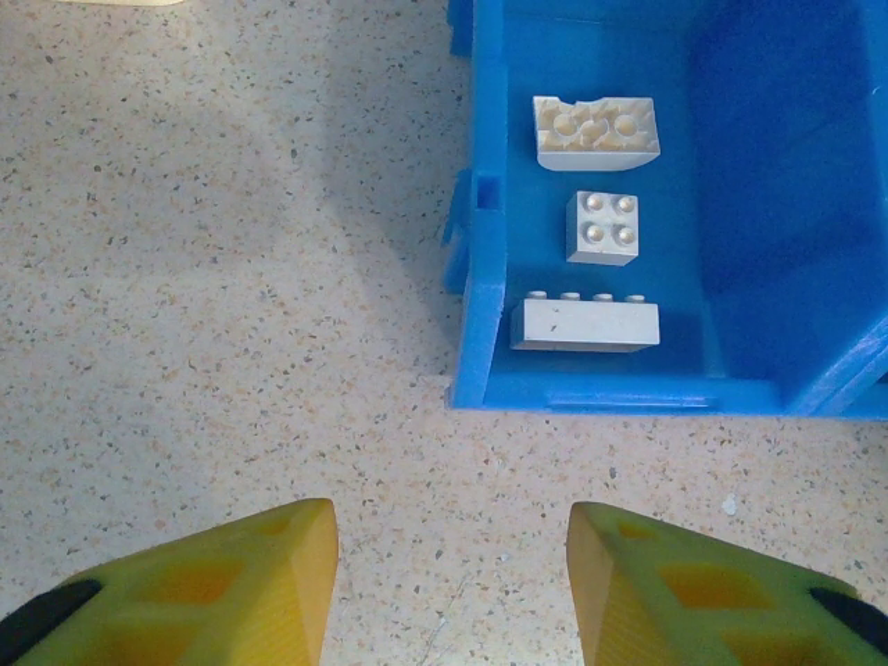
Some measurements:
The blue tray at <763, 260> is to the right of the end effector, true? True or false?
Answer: true
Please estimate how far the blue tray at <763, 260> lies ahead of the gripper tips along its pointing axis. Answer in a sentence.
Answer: The forward offset of the blue tray at <763, 260> from the gripper's fingertips along the tool axis is 16.7 cm.
